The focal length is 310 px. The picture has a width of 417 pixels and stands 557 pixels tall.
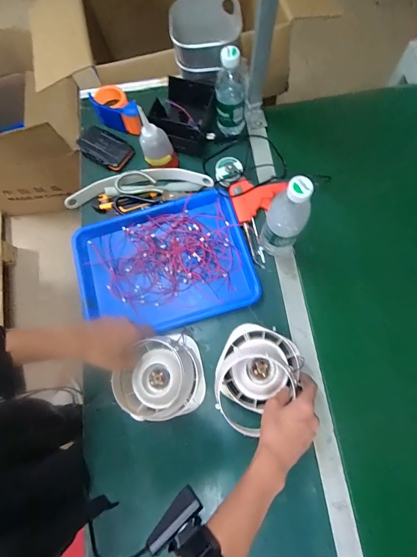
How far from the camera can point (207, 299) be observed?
23.83 inches

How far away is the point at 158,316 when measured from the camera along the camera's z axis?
60.7 centimetres

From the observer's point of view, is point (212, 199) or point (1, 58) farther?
point (1, 58)

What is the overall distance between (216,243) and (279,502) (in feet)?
1.520

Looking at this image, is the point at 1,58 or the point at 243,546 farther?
the point at 1,58

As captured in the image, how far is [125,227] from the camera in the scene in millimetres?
645

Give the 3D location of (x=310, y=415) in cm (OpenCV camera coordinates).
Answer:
(14.2, 19.0, 44.1)

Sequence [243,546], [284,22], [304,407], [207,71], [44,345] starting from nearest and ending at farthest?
[243,546], [44,345], [304,407], [207,71], [284,22]

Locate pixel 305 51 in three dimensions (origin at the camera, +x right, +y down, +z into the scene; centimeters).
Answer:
(46.2, -108.7, 139.1)

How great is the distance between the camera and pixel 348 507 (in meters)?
0.516

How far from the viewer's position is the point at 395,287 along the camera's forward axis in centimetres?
79.9

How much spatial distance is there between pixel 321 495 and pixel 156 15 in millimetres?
1438

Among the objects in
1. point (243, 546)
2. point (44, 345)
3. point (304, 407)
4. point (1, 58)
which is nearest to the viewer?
point (243, 546)

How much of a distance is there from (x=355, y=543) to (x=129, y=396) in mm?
423

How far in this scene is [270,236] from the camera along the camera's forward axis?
0.531 m

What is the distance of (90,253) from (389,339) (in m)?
0.804

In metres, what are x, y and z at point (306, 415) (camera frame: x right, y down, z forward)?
(0.137, 0.189, 0.439)

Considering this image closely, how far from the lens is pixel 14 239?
1.451 meters

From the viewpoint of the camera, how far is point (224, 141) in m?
0.677

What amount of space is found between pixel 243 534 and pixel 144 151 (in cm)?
62.3

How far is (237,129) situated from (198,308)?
406mm

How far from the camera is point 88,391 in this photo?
580 millimetres

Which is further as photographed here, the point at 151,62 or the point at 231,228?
the point at 151,62
